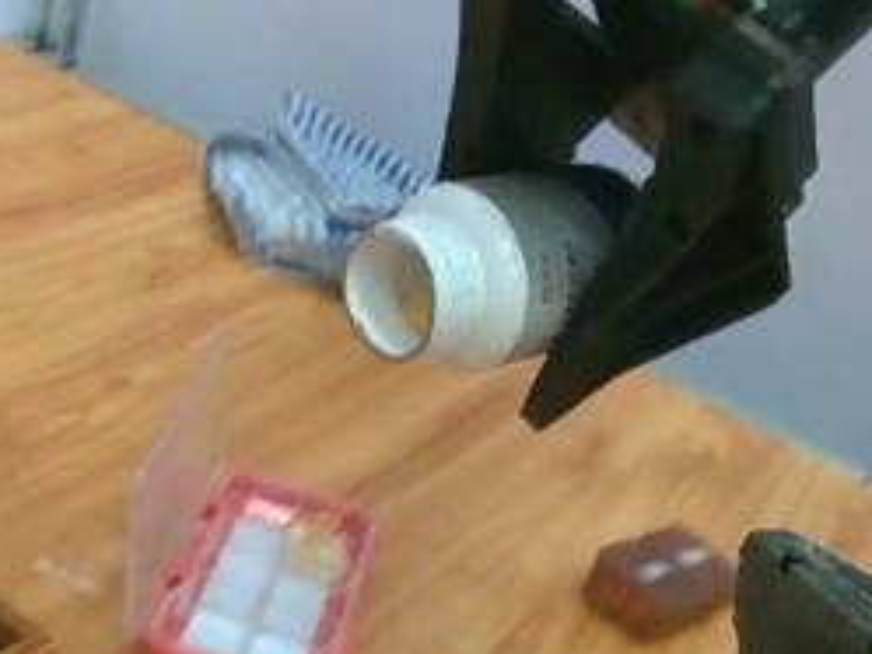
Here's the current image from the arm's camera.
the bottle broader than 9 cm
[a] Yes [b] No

b

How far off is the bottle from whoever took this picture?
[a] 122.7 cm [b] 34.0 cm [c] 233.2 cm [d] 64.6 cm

b

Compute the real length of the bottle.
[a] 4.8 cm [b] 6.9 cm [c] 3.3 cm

b

